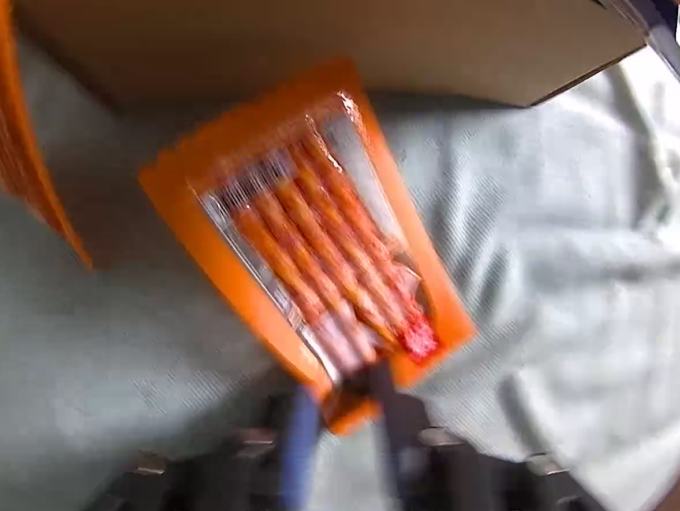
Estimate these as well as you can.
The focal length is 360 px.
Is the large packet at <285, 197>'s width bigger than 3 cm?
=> yes
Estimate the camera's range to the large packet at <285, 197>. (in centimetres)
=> about 8.8 cm
